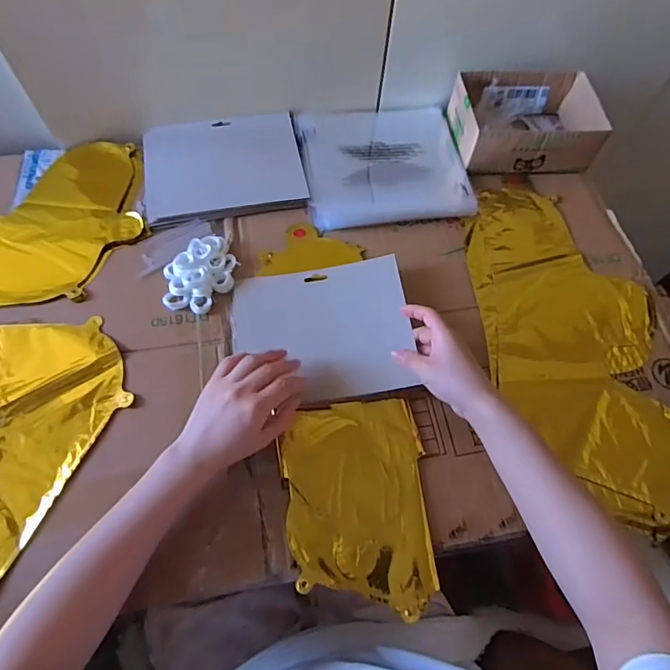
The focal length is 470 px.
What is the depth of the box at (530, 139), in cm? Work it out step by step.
Opposite edges: (447, 123), (610, 123)
Actual span ≈ 23.0 cm
Apparent span = 610 - 447 = 163 px
Depth = focal length * actual span / apparent span = 470 * 23.0 / 163 = 66.3 cm
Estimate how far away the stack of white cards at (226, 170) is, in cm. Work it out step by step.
Opposite edges: (143, 180), (301, 158)
Actual span ≈ 21.3 cm
Apparent span = sqrt((301 - 143)^2 + (180 - 158)^2) = 160 px
Depth = focal length * actual span / apparent span = 470 * 21.3 / 160 = 62.6 cm
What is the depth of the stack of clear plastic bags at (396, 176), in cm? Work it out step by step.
Opposite edges: (303, 169), (465, 169)
Actual span ≈ 22.3 cm
Apparent span = 465 - 303 = 162 px
Depth = focal length * actual span / apparent span = 470 * 22.3 / 162 = 64.7 cm
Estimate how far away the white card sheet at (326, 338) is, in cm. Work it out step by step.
Opposite edges: (232, 349), (409, 319)
Actual span ≈ 20.3 cm
Apparent span = sqrt((409 - 232)^2 + (349 - 319)^2) = 180 px
Depth = focal length * actual span / apparent span = 470 * 20.3 / 180 = 53.0 cm
